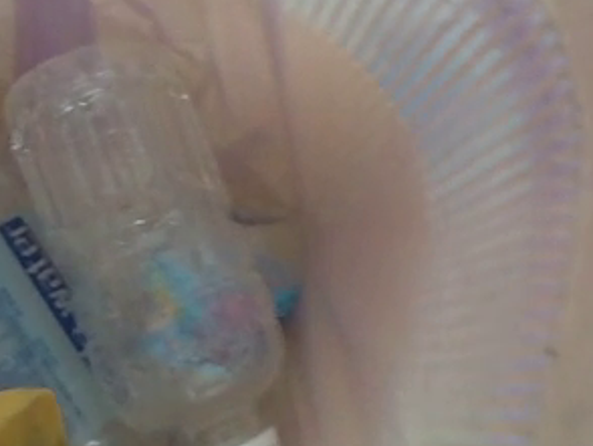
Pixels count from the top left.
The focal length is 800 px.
measured depth of the spot at (331, 184):
0.313 meters
distance camera to the spot at (81, 122):
0.284 meters
the spot at (388, 206) camera depth:
0.270 meters
